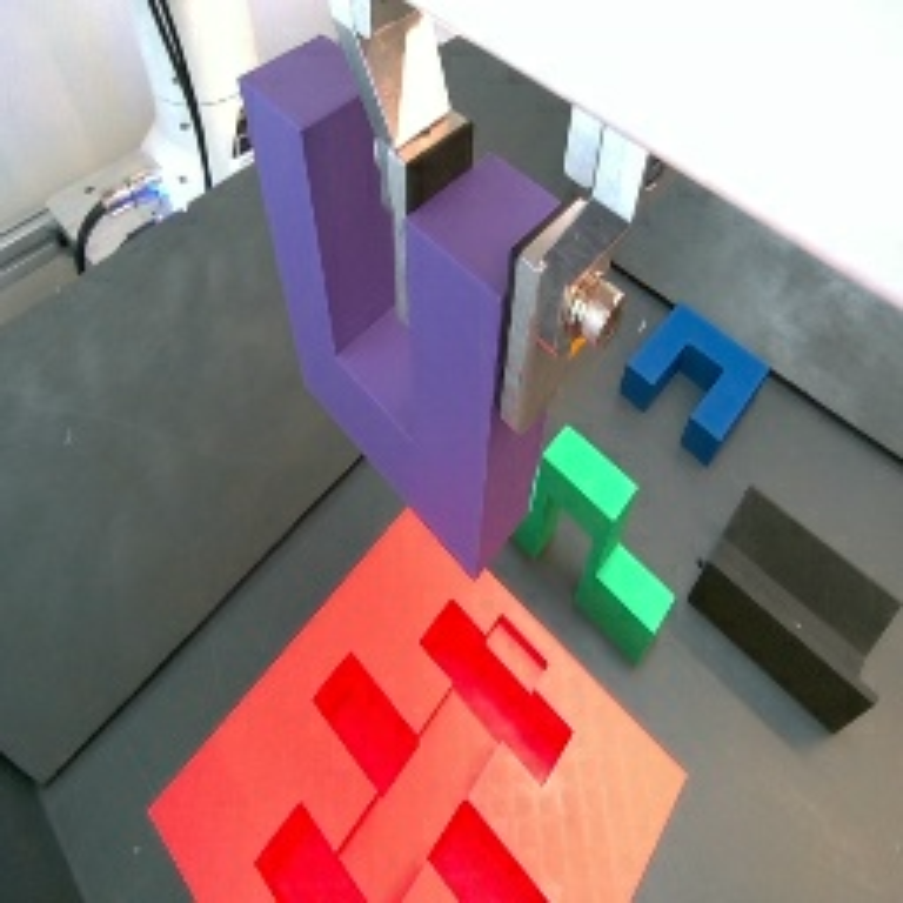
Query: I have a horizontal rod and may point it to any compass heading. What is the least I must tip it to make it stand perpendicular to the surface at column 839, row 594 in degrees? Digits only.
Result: 39
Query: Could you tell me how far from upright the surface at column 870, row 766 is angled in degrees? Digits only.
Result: 90
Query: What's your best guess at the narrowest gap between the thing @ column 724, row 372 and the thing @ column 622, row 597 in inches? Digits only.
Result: 5.5
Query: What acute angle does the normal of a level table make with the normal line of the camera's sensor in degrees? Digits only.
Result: 39
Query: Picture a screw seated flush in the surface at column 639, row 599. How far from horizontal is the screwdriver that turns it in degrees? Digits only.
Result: 89
